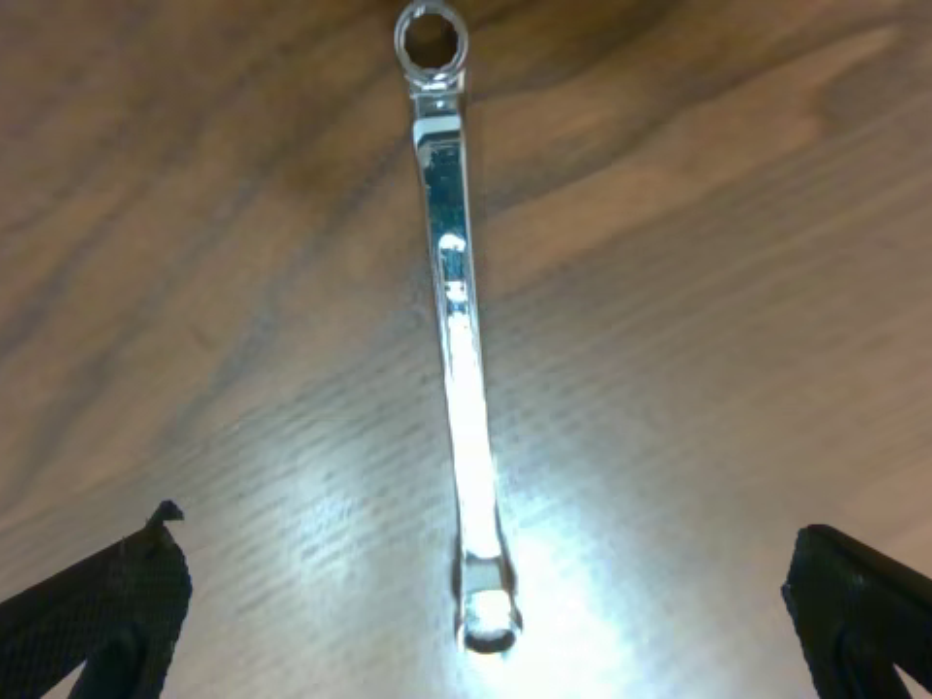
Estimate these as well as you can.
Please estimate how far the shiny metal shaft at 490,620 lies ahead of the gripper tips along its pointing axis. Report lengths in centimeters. 6
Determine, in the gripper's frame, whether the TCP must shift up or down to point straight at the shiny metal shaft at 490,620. down
